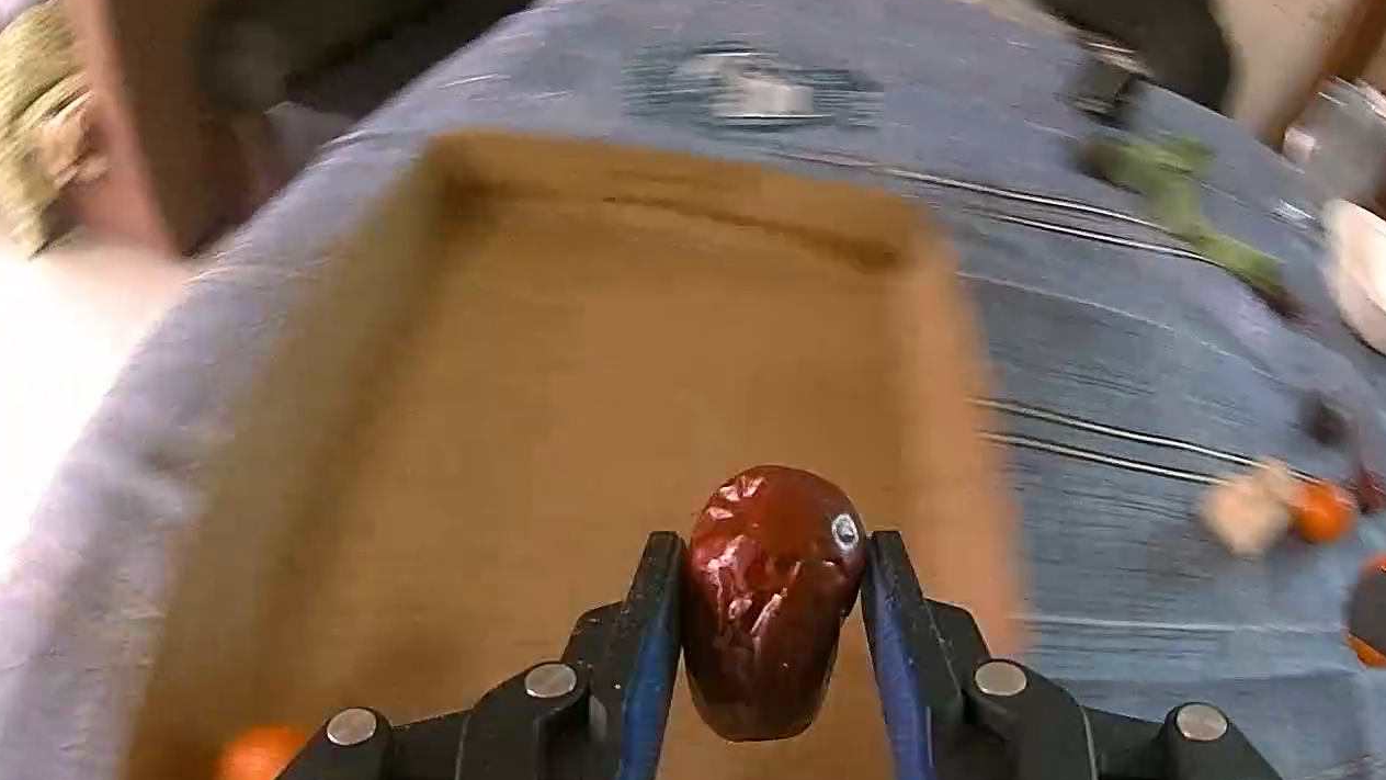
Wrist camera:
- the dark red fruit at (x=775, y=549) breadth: 2.6 centimetres
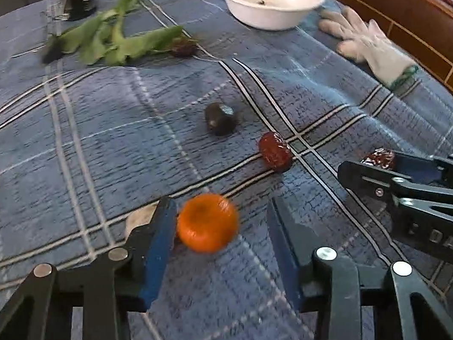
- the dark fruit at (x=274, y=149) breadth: 1.9 centimetres
